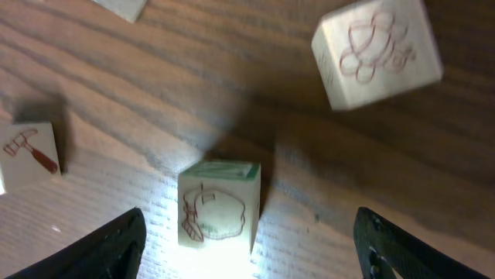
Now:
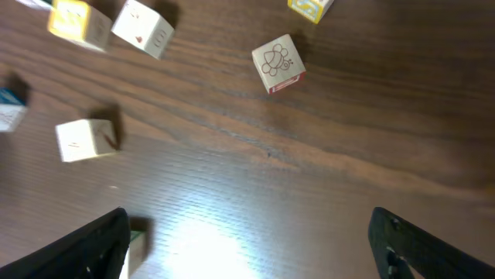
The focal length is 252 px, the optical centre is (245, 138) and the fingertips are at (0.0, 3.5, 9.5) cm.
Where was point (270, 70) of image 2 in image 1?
[359, 69]
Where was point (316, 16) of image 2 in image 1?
out of view
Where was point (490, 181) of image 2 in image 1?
out of view
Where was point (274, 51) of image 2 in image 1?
[375, 27]
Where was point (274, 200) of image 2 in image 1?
out of view
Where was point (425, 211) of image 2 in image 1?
out of view
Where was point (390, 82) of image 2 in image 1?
out of view
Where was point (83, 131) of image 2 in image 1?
out of view
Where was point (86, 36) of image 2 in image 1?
out of view
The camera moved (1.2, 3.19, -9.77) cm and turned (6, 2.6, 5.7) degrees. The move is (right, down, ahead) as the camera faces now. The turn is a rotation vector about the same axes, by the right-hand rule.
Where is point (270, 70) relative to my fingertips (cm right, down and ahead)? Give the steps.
In image 1: (359, 69)
Lens distortion: small
Without the rotation = (359, 69) rotated by (-6, -2.6, -5.7) degrees = (337, 88)
Disparity in x = 337 - 270 = 67 px
Pixels from centre = 337 - 245 = 92 px
Depth = (focal length · move right - pixels from centre · move ahead) / disparity = (252 · 1.2 - 92 · (-9.77)) / 67 = (302.4 - (-898.84)) / 67 = 1201.24 / 67 = 17.9 cm
Right of the camera = (x - centre x) · depth / focal length = (270 - 245) · 17.9 / 252 = 1.8 cm
Down from the camera = (y - centre y) · depth / focal length = (70 - 138) · 17.9 / 252 = -4.8 cm
Offset = (right, down, depth) - fingertips = (1.8, -4.8, 17.9) - (0.0, 3.5, 9.5) = (1.8, -8.3, 8.4) cm
Is that point where the fingertips would close? no
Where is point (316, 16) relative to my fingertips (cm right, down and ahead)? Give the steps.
In image 1: out of view, so can't triangulate
Depth by eye ≈ 19.4 cm
Right of the camera = (x - centre x) · depth / focal length = (316 - 245) · 19.4 / 252 = 5.5 cm
Down from the camera = (y - centre y) · depth / focal length = (16 - 138) · 19.4 / 252 = -9.4 cm
Offset = (right, down, depth) - fingertips = (5.5, -9.4, 19.4) - (0.0, 3.5, 9.5) = (5.5, -12.9, 9.9) cm
Is that point where the fingertips would close? no
